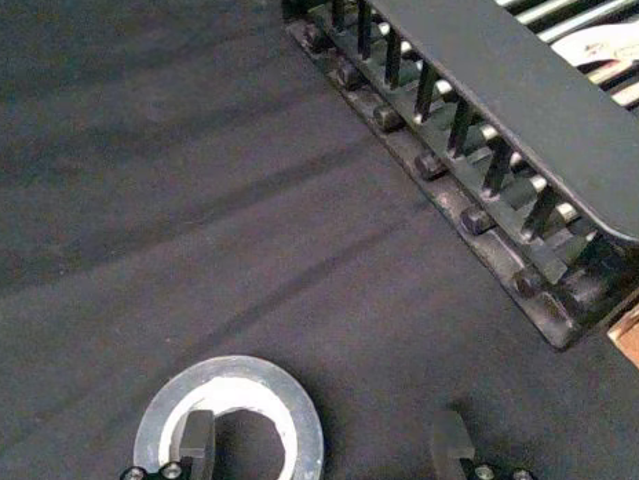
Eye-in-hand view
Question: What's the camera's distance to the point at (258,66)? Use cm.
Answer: ~28.3 cm

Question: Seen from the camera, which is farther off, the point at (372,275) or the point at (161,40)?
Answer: the point at (161,40)

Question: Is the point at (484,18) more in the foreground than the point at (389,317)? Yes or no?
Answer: yes

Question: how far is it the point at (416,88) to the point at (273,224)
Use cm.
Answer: ~8.6 cm

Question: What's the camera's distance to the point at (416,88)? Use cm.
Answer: ~24.2 cm

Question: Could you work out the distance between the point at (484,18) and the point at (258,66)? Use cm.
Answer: ~14.5 cm

